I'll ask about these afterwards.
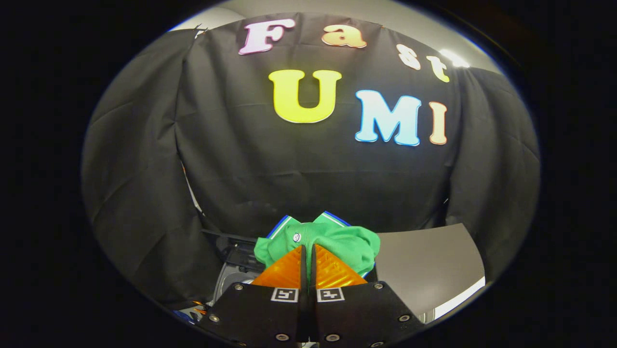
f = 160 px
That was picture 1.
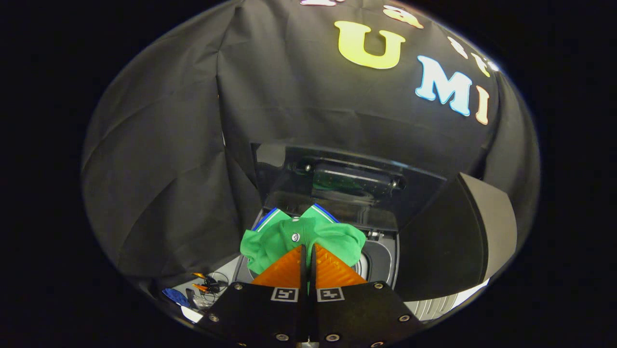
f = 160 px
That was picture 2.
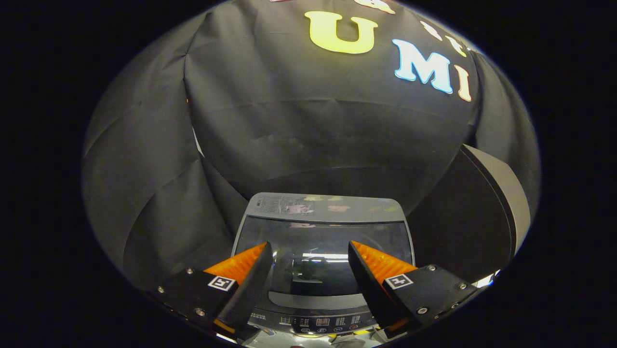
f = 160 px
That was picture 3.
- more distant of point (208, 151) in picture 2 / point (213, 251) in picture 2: Point (213, 251) in picture 2.
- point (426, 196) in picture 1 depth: 90.1 centimeters.
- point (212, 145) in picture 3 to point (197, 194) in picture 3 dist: 22.5 centimeters.
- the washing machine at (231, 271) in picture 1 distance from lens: 42.3 centimeters.
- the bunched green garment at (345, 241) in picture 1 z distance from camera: 14.0 centimeters.
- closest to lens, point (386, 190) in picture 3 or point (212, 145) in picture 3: Point (212, 145) in picture 3.
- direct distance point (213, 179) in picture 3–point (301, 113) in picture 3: 38.2 centimeters.
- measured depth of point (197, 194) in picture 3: 46.5 centimeters.
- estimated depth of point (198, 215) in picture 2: 59.4 centimeters.
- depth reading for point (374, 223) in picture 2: 35.3 centimeters.
